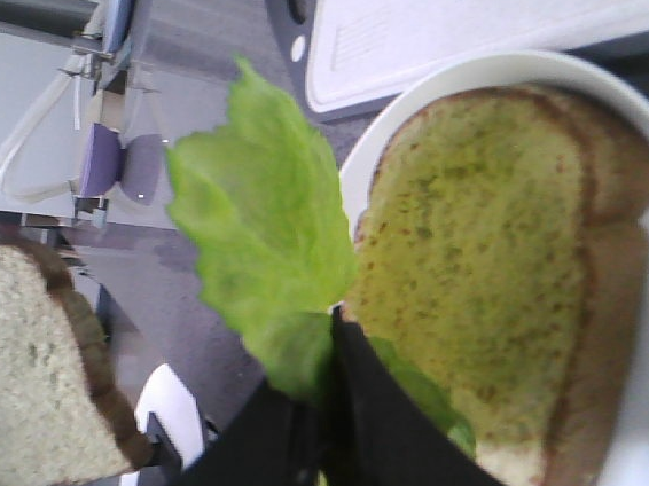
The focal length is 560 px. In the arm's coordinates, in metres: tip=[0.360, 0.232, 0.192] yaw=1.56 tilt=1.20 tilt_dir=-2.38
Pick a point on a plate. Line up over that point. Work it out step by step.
Plate: pixel (644, 463)
Going straight down, the gripper lands at: (523, 379)
Error right in the picture ≈ 0.015 m
Error up in the picture ≈ -0.019 m
Picture right, in the arm's axes = (cos(yaw), sin(yaw)) = (cos(1.56), sin(1.56)) = (0.011, 1.000)
Picture up, in the arm's axes = (-sin(yaw), cos(yaw)) = (-1.000, 0.011)
Move = error right × picture right + error up × picture up = 0.015 × (0.011, 1.000) + (-0.019) × (-1.000, 0.011) = (0.019, 0.015) m
New position = tip + move = (0.360, 0.232) + (0.019, 0.015) = (0.379, 0.247) m
Length of the move = √(0.019² + 0.015²) = 0.024 m
Lined up already (within 0.02 m)? 0.024 ≥ 0.02, so no
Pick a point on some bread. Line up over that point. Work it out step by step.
Bread: pixel (31, 370)
Going straight down, the gripper lands at: (523, 379)
Error right in the picture ≈ -0.229 m
Error up in the picture ≈ 0.023 m
Picture right, in the arm's axes = (cos(yaw), sin(yaw)) = (cos(1.56), sin(1.56)) = (0.011, 1.000)
Picture up, in the arm's axes = (-sin(yaw), cos(yaw)) = (-1.000, 0.011)
Move = error right × picture right + error up × picture up = -0.229 × (0.011, 1.000) + 0.023 × (-1.000, 0.011) = (-0.026, -0.229) m
New position = tip + move = (0.360, 0.232) + (-0.026, -0.229) = (0.334, 0.003) m
Length of the move = √((-0.026)² + (-0.229)²) = 0.230 m
Lined up already (within 0.02 m)? 0.230 ≥ 0.02, so no
